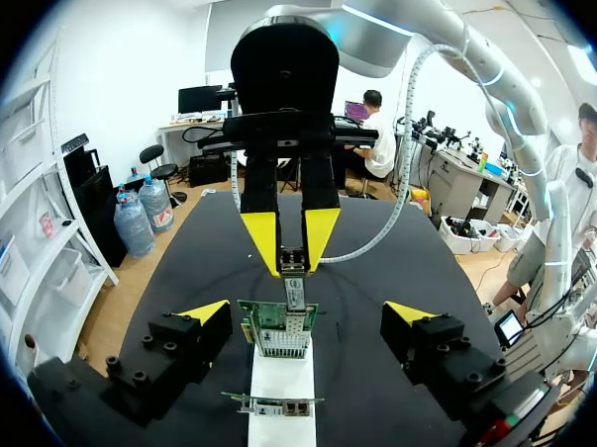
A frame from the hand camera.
The silver optical module near (294, 286) to the green network card near (276, 337), how far? (Unit: metres)
About 0.09 metres.

I'd like the distance from the camera to point (439, 269). (Unit: metres)
About 0.39 metres.

Quick check: how far is point (352, 82) from point (377, 95)? (Unit: metres)
About 0.99 metres.

Estimate the true distance between point (439, 269) and point (387, 367). (Unit: metres)
About 0.27 metres.

How far is the silver optical module near (294, 286) from where the picture was taken? (Unit: metres)
About 0.13 metres.

